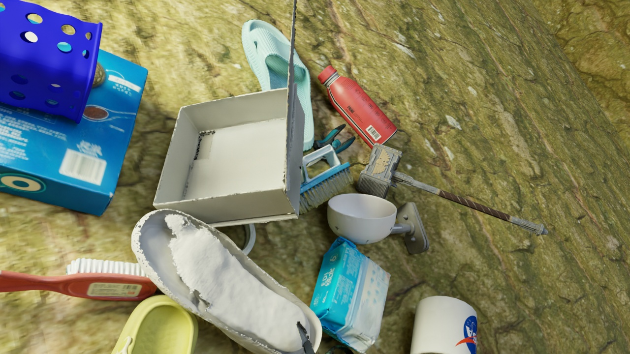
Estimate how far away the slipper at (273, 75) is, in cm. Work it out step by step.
Edges: (242, 28), (313, 142)
Physical size across the view ~ 22.9 cm
Apparent size = sqrt((313 - 242)**2 + (142 - 28)**2) = 134 px
Focal length ~ 450 px
Distance from the camera = focal length * physical size / apparent size = 450 * 22.9 / 134 = 76.9 cm
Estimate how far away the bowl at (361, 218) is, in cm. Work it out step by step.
Edges: (327, 216), (396, 216)
Physical size across the view ~ 10.6 cm
Apparent size = 396 - 327 = 69 px
Distance from the camera = focal length * physical size / apparent size = 450 * 10.6 / 69 = 69.1 cm
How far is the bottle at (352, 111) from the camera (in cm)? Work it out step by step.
Edges: (323, 70), (386, 141)
Physical size across the view ~ 17.9 cm
Apparent size = sqrt((386 - 323)**2 + (141 - 70)**2) = 95 px
Distance from the camera = focal length * physical size / apparent size = 450 * 17.9 / 95 = 84.8 cm
